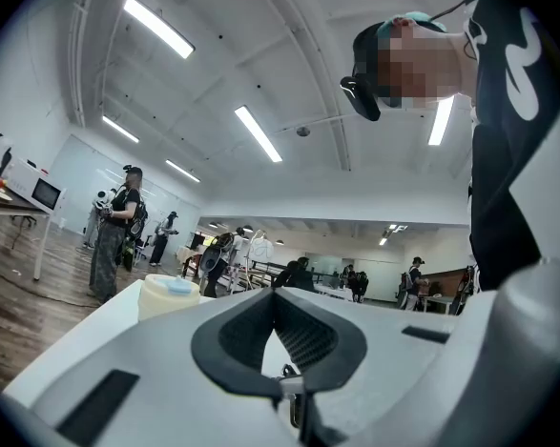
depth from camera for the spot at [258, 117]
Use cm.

248.2

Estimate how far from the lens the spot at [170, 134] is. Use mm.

3036

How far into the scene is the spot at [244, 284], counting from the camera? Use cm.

186.2

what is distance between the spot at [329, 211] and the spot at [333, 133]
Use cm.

156.4

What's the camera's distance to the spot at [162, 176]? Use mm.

3789

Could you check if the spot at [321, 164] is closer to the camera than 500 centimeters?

Yes.

